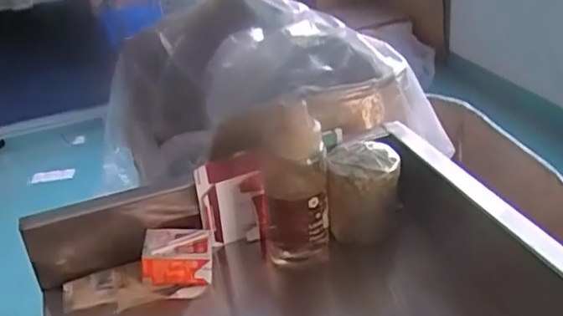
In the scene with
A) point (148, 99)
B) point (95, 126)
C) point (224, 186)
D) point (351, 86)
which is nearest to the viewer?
point (224, 186)

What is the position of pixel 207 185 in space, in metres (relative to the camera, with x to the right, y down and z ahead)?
(-0.096, 0.035, 0.771)

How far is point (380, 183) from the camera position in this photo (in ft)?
2.454

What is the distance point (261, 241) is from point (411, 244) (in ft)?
0.704

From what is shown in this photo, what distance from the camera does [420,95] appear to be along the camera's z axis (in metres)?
1.019

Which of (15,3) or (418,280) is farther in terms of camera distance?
(15,3)

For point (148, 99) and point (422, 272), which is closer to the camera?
point (422, 272)

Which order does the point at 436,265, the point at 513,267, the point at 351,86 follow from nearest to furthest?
1. the point at 513,267
2. the point at 436,265
3. the point at 351,86

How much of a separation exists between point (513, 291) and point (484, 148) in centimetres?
112.5

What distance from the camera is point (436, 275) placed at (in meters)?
0.683

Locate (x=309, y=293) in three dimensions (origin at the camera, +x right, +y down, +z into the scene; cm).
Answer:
(3.6, 17.4, 75.8)

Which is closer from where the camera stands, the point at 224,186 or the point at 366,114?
the point at 224,186

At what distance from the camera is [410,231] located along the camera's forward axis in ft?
2.422

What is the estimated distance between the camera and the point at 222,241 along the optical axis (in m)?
0.827

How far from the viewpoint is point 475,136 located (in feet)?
5.379

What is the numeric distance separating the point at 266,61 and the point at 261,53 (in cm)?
2.1

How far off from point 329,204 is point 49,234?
1.350 ft

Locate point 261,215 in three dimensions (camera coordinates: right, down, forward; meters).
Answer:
(-0.027, 0.078, 0.811)

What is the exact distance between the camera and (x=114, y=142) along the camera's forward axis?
1.419m

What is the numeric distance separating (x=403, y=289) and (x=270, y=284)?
0.174m

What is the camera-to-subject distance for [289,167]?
0.725 meters

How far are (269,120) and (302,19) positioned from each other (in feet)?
1.256

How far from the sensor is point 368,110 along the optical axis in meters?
0.945
